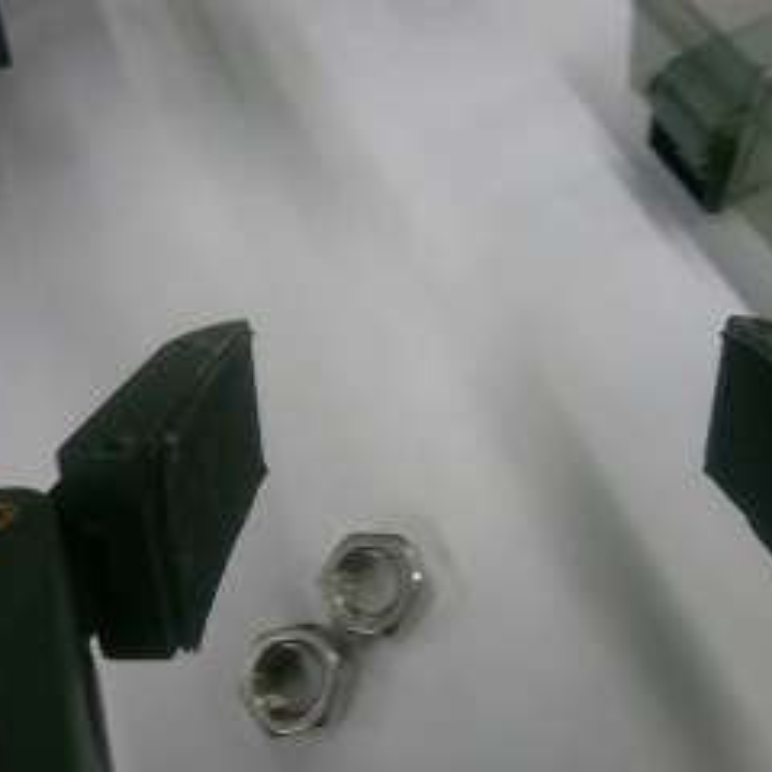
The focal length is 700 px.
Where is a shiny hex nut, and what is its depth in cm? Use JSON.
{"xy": [297, 673], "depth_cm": 15.1}
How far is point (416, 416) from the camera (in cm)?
17.1
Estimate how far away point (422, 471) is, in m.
0.165
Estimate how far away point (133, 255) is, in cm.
20.5
